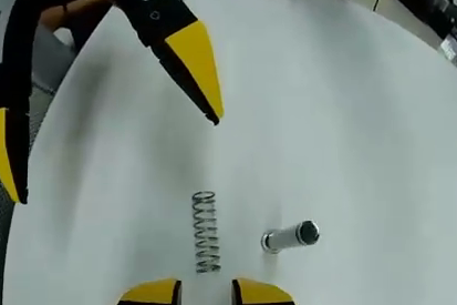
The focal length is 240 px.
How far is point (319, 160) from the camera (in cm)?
17.1
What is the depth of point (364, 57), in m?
0.223
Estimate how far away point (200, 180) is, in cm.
16.5
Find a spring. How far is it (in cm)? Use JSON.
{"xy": [205, 199], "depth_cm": 15.9}
